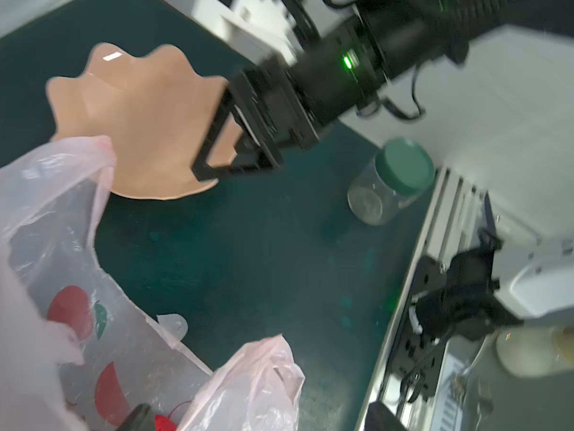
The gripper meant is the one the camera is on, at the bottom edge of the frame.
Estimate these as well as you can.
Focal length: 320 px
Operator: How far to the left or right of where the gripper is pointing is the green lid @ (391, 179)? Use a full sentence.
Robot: Measured left/right from the fingertips, the green lid @ (391, 179) sits 7.1 in to the right.
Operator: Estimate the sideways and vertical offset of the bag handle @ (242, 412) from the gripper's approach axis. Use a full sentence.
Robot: To line the gripper up with the bag handle @ (242, 412) in its own frame, it should move 0.4 in to the left and 3.7 in down.
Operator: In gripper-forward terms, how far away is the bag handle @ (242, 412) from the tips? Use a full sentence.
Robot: Counting only the direction the gripper points, the bag handle @ (242, 412) is ahead of the jaw tips by 3.0 in.
